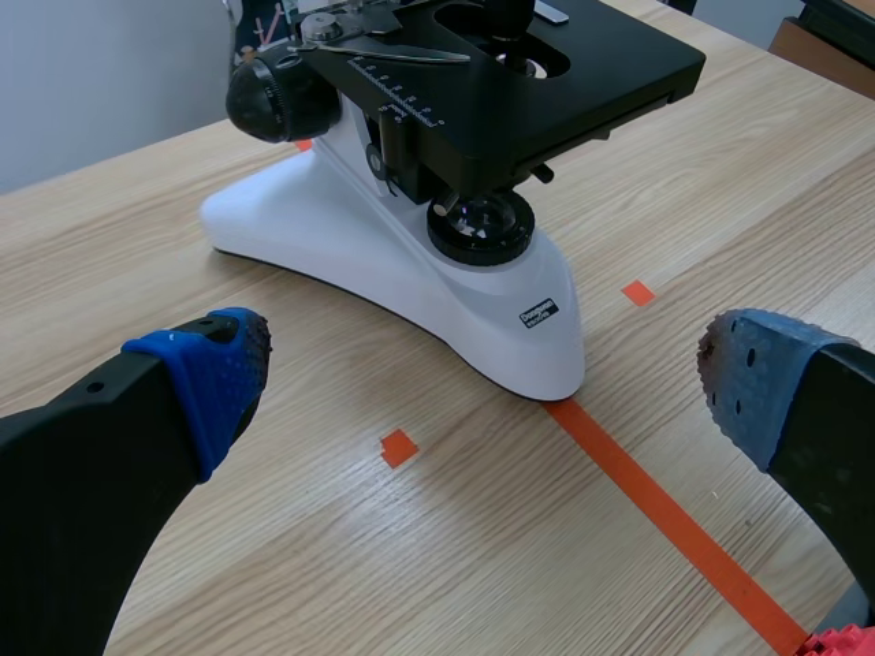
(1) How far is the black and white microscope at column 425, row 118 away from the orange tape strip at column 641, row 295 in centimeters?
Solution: 25.5 centimeters
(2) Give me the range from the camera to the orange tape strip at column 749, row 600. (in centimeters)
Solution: 27.7 centimeters
